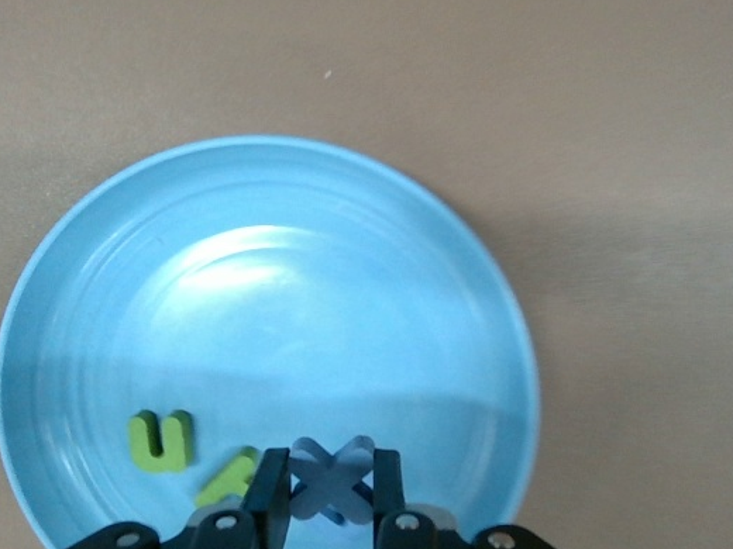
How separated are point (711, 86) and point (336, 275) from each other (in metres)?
0.163

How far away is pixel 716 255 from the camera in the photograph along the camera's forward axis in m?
0.219

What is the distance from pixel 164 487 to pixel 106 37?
179 millimetres

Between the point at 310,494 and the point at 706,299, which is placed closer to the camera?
the point at 310,494

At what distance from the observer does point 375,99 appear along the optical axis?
21.3cm

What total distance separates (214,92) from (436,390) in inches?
5.71

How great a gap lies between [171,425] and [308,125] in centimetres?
12.9

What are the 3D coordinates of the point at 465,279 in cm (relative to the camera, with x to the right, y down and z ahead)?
(3.6, 0.2, 20.1)

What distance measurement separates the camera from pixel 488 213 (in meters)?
0.217

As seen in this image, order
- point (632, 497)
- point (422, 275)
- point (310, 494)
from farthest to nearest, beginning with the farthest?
point (632, 497) → point (422, 275) → point (310, 494)

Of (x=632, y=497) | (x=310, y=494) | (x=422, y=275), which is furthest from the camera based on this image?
(x=632, y=497)

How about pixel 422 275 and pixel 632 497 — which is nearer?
pixel 422 275

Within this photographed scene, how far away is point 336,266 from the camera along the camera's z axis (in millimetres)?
212

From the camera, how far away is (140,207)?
19.9cm

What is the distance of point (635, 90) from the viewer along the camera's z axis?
21.3 cm

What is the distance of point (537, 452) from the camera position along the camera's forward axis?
226 millimetres

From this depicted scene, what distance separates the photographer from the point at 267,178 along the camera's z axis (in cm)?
19.9

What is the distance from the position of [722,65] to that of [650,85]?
28 mm

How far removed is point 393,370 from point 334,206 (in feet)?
0.226

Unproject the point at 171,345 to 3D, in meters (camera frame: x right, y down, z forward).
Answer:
(-0.077, 0.028, 0.215)

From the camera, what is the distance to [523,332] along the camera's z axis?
0.634 feet

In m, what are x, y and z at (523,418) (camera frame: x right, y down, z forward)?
(0.058, 0.053, 0.199)

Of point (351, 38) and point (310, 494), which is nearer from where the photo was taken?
point (310, 494)
